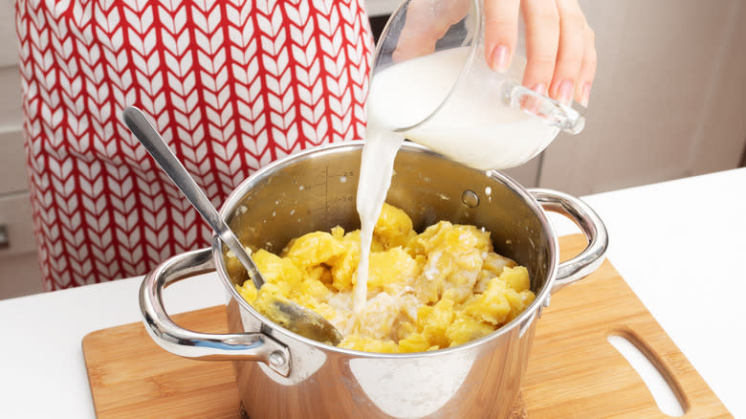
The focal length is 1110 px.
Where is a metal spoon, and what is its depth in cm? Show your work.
Pixel: (226, 234)
Edge pixels: (124, 110), (331, 343)
Span in pixels = sqrt((331 - 124)**2 + (343 - 110)**2) = 312 px
True span ~ 18.7 cm
Distance from the camera = focal length * true span / span in pixels = 1110 * 18.7 / 312 = 66.5 cm
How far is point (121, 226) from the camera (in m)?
0.945
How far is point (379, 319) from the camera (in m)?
0.689
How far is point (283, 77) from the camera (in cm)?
89.7
